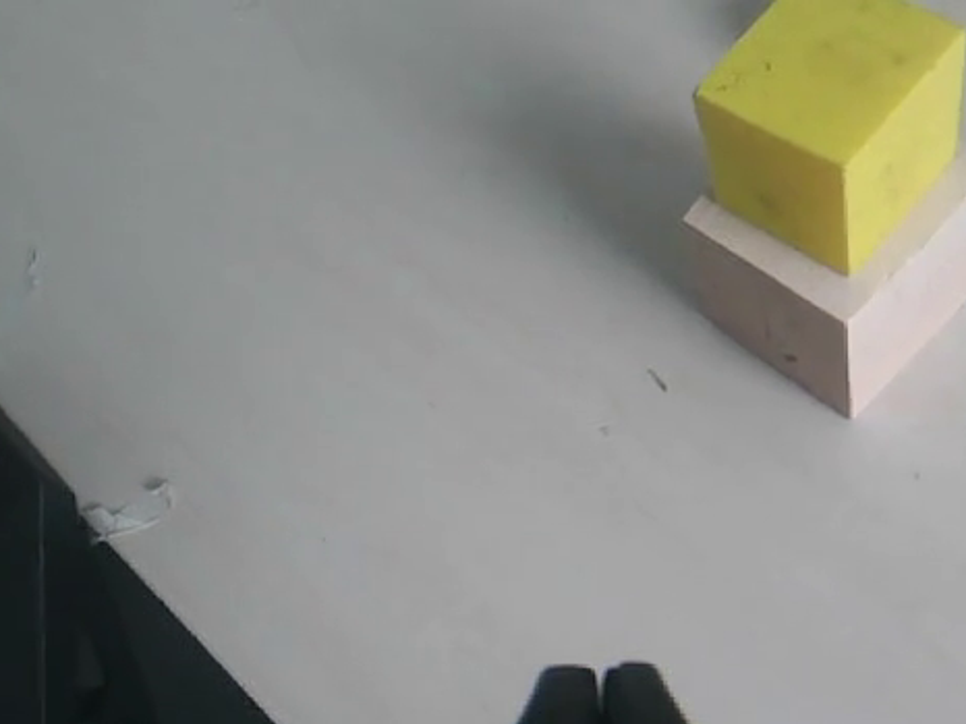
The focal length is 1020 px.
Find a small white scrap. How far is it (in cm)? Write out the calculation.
Pixel: (137, 517)
Opposite edges: (89, 528), (174, 494)
Span in the image = √((174 − 89)² + (528 − 494)²) = 92 px
Physical span ≈ 4.4 cm
Depth = focal length × physical span ÷ span in the image = 1020 × 4.4 ÷ 92 = 48.8 cm
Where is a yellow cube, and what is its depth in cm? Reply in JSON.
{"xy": [828, 115], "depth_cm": 31.0}
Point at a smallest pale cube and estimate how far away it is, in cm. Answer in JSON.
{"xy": [842, 332], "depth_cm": 35.5}
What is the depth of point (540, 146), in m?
0.519
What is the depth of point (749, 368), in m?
0.439
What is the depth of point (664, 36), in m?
0.527
